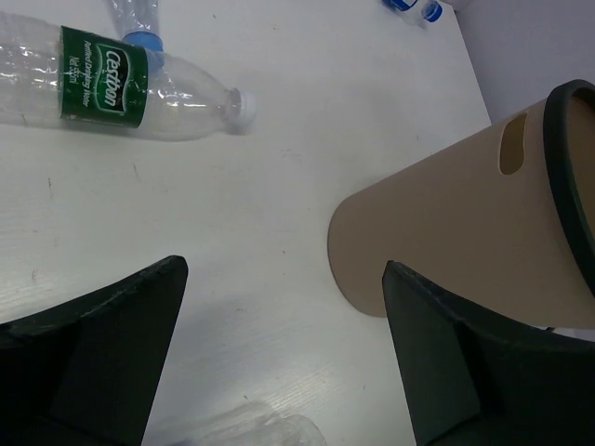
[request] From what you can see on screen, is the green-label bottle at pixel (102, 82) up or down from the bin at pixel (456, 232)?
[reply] up
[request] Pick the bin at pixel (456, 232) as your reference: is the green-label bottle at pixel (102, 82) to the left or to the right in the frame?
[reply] left
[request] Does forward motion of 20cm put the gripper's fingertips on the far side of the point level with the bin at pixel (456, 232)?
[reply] yes
